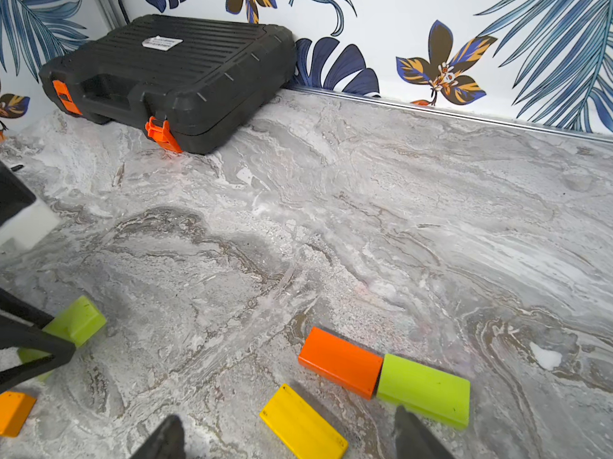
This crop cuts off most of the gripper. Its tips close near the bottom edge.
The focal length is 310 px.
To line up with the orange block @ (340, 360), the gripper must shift right.
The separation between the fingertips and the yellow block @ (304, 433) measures 5.4 inches.
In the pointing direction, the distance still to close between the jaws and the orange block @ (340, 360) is 4.7 inches.
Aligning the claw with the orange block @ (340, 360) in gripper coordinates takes 1.4 inches to the right and 3.5 inches down.
